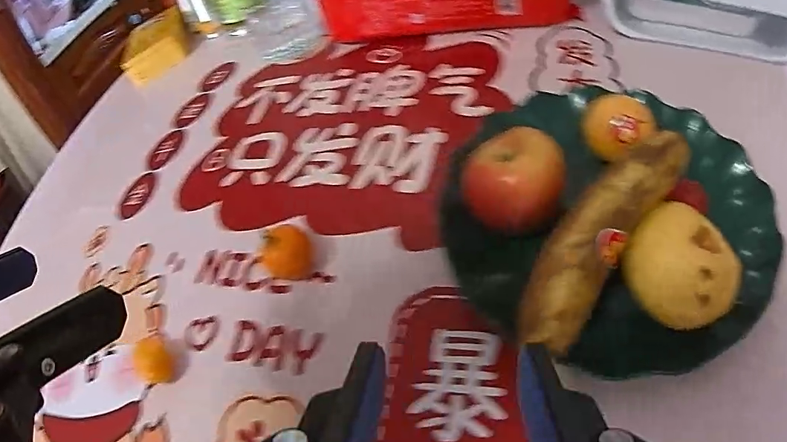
To grasp the apple at column 513, row 179, what opening width is needed in centimetres? Answer: 6.4 cm
From this vantage point, how far off is the dark green leaf-shaped plate in centimetres? Answer: 23.7 cm
